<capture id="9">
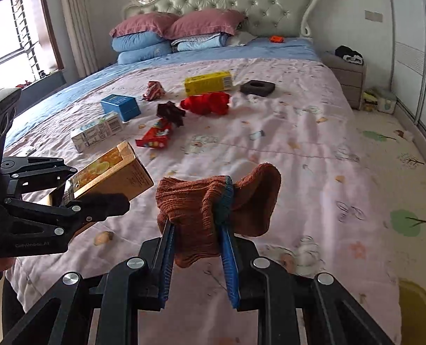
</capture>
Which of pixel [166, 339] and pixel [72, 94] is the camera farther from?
pixel [72, 94]

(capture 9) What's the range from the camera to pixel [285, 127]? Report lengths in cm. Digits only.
33.6

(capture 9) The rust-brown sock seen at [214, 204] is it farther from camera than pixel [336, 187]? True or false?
False

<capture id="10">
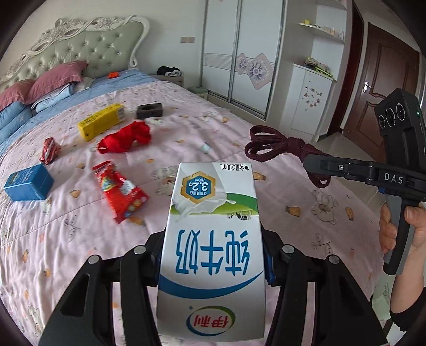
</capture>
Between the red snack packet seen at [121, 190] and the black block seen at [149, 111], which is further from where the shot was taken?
black block

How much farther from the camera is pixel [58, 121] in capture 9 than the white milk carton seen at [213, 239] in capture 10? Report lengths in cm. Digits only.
50.8

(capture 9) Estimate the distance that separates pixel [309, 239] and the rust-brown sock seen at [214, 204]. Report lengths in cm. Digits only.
11.2

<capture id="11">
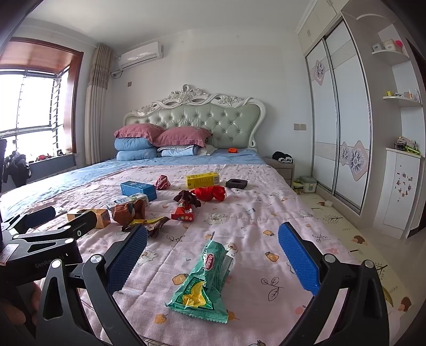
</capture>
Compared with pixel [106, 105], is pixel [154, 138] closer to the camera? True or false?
True

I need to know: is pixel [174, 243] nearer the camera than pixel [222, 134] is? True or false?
True

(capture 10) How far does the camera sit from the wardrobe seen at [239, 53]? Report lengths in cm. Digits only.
133.7

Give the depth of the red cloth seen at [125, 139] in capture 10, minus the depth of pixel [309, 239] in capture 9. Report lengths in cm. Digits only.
6.7

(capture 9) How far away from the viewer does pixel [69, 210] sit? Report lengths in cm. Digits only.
13.1

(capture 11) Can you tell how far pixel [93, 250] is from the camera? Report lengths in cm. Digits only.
22.0

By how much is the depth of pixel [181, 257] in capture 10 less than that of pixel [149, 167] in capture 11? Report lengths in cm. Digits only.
100.2

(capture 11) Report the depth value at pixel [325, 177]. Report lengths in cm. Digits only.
172.0

